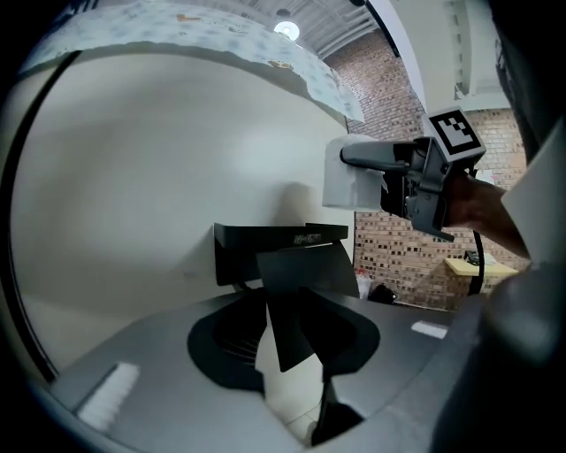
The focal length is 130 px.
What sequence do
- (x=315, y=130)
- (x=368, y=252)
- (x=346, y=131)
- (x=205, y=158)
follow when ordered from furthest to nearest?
(x=368, y=252) → (x=346, y=131) → (x=315, y=130) → (x=205, y=158)

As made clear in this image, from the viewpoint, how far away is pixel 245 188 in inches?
8.52

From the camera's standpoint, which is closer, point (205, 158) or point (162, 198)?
point (162, 198)

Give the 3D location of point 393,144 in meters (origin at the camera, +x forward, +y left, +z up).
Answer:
(0.123, -0.138, 0.100)

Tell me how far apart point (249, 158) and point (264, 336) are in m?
0.345

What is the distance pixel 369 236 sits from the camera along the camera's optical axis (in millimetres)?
2112

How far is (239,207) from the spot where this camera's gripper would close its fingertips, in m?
0.153

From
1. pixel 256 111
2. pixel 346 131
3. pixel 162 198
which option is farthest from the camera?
pixel 346 131

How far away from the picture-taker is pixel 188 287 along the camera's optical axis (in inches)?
6.64

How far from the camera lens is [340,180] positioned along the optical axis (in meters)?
0.176

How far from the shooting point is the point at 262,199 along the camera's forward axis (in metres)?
0.234

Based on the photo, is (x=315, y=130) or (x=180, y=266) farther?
(x=315, y=130)

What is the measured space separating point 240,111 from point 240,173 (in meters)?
0.129

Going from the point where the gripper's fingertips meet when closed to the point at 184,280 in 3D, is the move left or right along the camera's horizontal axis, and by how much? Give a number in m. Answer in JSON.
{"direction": "left", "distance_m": 0.157}

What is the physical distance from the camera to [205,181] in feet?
0.594

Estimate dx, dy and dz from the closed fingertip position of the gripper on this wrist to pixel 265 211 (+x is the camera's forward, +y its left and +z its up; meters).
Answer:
(0.128, 0.040, 0.077)

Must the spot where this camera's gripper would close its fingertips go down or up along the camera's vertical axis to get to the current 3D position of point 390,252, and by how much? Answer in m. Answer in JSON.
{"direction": "down", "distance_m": 0.412}

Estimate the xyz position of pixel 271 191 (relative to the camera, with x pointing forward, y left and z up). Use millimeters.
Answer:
(243, 23, 62)

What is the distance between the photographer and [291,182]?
26.8 cm

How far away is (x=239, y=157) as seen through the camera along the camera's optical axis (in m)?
0.208

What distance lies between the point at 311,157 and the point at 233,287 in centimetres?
32.3

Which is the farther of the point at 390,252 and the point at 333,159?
the point at 390,252

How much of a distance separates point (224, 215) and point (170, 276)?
0.409ft

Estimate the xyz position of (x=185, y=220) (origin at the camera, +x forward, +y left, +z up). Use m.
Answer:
(0.167, 0.141, 0.006)

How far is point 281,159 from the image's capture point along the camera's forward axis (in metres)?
0.254

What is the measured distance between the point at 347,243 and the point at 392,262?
7.501 feet

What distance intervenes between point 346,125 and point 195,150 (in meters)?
0.518
